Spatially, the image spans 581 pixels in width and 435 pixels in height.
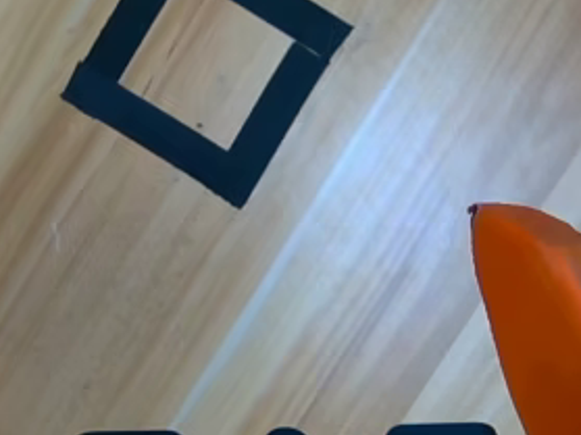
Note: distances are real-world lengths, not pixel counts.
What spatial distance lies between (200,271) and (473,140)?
0.14 meters

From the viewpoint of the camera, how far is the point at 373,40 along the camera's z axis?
0.39 m

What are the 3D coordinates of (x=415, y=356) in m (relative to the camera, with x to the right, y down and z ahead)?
(0.058, 0.066, 0.399)

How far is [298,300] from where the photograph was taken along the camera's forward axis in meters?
0.40

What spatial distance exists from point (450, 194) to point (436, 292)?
0.05m

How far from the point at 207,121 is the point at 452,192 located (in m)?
0.12

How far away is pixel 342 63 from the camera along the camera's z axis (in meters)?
0.39

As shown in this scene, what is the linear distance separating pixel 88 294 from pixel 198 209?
0.223ft

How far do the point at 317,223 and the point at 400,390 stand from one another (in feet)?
0.29

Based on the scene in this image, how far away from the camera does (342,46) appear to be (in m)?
0.39

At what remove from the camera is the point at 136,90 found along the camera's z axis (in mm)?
388

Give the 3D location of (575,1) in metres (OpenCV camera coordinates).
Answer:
(0.131, -0.101, 0.396)

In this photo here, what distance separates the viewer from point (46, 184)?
1.270ft

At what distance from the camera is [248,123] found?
391mm

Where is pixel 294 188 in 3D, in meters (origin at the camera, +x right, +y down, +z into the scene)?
(0.001, -0.014, 0.393)

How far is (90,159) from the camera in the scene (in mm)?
388

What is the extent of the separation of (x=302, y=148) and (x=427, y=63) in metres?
0.07

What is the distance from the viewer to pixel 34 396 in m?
0.39
